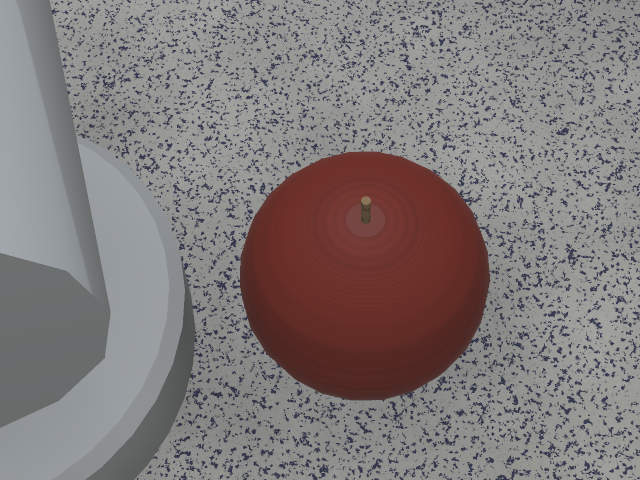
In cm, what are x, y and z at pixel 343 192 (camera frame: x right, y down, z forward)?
(0.6, -1.3, 32.5)

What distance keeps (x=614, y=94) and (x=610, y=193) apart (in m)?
0.039

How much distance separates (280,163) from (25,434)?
0.129 meters

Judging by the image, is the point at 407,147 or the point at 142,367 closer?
the point at 142,367

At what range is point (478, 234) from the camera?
0.336 m

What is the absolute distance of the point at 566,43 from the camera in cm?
42.6

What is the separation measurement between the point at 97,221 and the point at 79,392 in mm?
53

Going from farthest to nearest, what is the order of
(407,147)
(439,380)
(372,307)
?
(407,147), (439,380), (372,307)

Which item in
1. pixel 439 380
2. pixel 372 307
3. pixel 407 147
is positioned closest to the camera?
pixel 372 307

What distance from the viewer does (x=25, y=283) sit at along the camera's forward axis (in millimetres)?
235

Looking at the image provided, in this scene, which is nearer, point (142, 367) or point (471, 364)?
point (142, 367)

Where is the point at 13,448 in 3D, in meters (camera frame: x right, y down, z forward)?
(-0.082, 0.056, 0.324)

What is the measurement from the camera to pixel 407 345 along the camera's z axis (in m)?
0.319

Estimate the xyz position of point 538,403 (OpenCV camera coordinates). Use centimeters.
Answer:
(6.5, 4.9, 36.3)

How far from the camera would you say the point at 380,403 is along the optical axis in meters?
0.365

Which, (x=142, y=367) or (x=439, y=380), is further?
(x=439, y=380)

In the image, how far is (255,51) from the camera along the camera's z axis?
1.400ft

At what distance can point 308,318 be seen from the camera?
12.54 inches

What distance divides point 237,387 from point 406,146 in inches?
3.98

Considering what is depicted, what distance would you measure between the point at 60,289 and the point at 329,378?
0.106 meters

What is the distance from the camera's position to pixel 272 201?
0.336m

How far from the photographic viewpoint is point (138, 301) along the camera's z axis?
1.127 feet

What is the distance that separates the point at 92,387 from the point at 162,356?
0.82 inches
